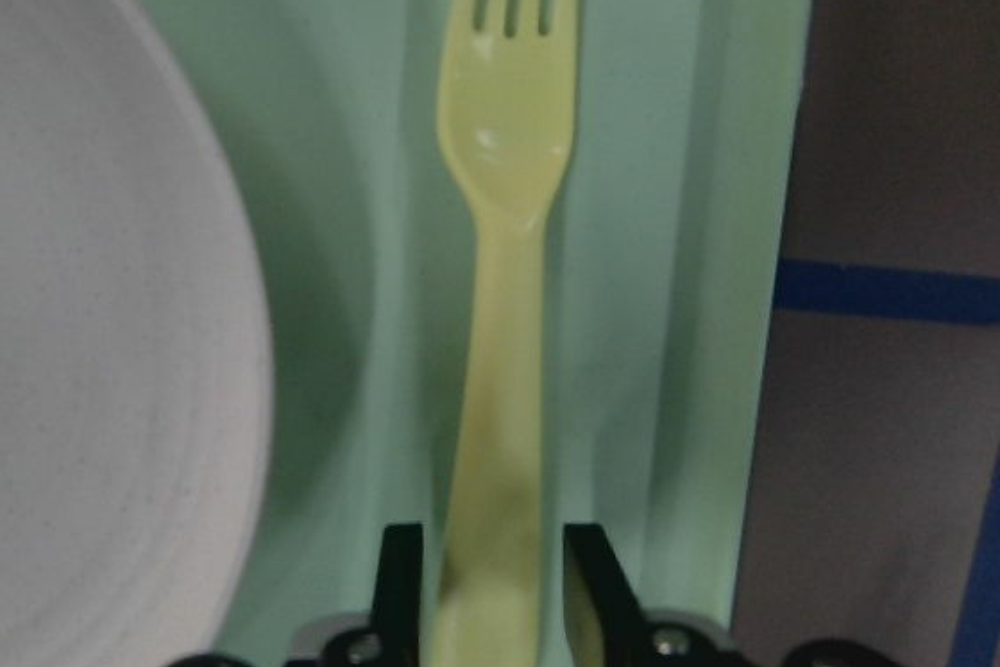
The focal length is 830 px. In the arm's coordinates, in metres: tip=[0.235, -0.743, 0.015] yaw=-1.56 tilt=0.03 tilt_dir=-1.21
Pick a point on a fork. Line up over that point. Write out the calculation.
Fork: pixel (510, 167)
Going straight down, the gripper lands at: (493, 577)
Offset right in the image: about 0.005 m
Offset up in the image: about 0.078 m
Image right, in the arm's axes = (cos(yaw), sin(yaw)) = (cos(-1.56), sin(-1.56)) = (0.011, -1.000)
Image up, in the arm's axes = (-sin(yaw), cos(yaw)) = (1.000, 0.011)
Move = offset right * image right + offset up * image up = 0.005 * (0.011, -1.000) + 0.078 * (1.000, 0.011) = (0.078, -0.004) m
Target = tip + move = (0.235, -0.743) + (0.078, -0.004) = (0.313, -0.747) m
Distance to move = sqrt(0.078^2 + (-0.004)^2) = 0.078 m
Lined up before the move (within 0.02 m)? 0.078 >= 0.02, so no
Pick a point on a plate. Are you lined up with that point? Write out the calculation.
Plate: pixel (18, 328)
Going straight down, the gripper lands at: (493, 577)
Offset right in the image: about -0.089 m
Offset up in the image: about 0.050 m
Image right, in the arm's axes = (cos(yaw), sin(yaw)) = (cos(-1.56), sin(-1.56)) = (0.011, -1.000)
Image up, in the arm's axes = (-sin(yaw), cos(yaw)) = (1.000, 0.011)
Move = offset right * image right + offset up * image up = -0.089 * (0.011, -1.000) + 0.050 * (1.000, 0.011) = (0.049, 0.090) m
Target = tip + move = (0.235, -0.743) + (0.049, 0.090) = (0.284, -0.653) m
Distance to move = sqrt(0.049^2 + 0.090^2) = 0.102 m
Lined up (within 0.02 m)? 0.102 >= 0.02, so no
